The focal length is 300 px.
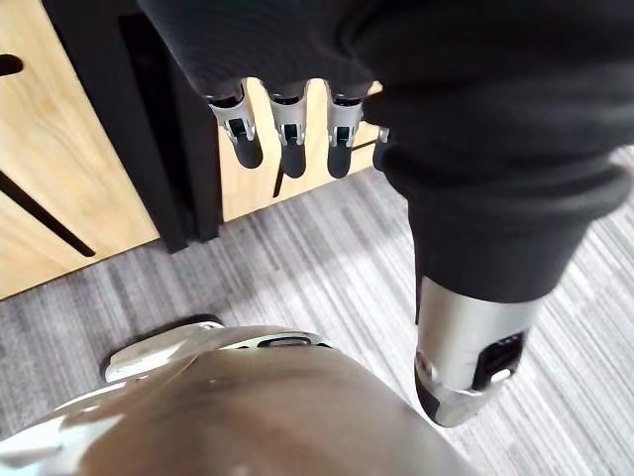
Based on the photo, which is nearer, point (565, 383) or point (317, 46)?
point (317, 46)

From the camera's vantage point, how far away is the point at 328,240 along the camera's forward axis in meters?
0.79

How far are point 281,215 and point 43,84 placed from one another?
1.718 ft

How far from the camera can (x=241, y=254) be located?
2.304 feet

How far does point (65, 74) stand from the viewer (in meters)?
0.28

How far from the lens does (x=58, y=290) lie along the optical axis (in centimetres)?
57.3

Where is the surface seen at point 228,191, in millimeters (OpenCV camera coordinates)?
(-200, -115, 622)

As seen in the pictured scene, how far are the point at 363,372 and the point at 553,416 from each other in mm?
896

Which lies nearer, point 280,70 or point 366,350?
point 280,70

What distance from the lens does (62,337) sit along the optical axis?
0.55 metres

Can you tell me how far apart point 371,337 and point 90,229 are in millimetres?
606

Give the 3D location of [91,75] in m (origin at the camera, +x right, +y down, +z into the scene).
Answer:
(-0.220, -0.161, 0.282)

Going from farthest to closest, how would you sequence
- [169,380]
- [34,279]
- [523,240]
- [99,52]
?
[34,279] → [99,52] → [169,380] → [523,240]

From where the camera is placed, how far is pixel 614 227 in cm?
106.9

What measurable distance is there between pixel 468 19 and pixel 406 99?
0.052 feet

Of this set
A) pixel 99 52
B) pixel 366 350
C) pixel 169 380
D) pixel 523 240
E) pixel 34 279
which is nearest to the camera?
pixel 523 240

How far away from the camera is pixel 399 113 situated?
2.42 inches

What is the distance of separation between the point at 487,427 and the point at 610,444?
39.7cm

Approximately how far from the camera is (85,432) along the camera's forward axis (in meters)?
0.13

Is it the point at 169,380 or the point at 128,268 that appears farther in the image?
the point at 128,268

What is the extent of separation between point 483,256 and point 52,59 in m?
0.38

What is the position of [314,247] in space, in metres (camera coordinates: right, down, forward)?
(-0.027, 0.000, 0.771)

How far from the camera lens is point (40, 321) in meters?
0.55
